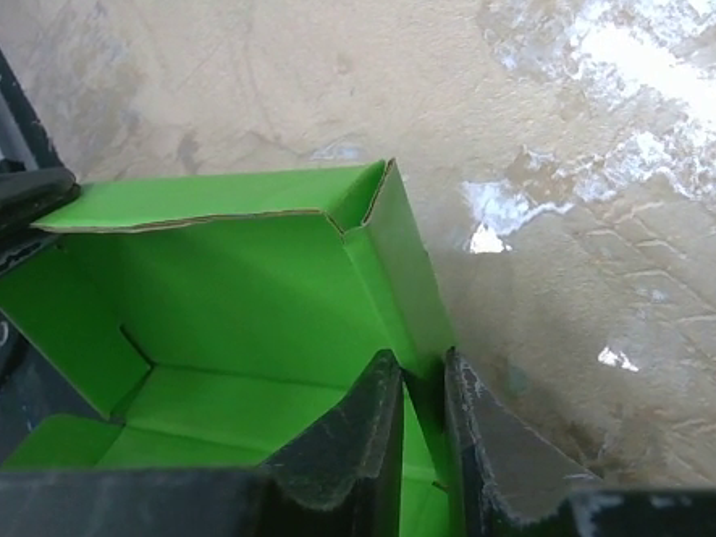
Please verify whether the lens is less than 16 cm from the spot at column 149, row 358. no
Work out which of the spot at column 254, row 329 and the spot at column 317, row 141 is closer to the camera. spot at column 254, row 329
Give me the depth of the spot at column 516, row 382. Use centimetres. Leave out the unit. 16.3
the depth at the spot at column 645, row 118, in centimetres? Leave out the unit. 14.8
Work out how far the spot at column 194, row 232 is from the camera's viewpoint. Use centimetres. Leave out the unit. 17.0
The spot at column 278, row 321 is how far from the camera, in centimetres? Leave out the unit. 18.0
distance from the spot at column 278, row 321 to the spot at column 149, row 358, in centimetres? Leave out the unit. 7.3
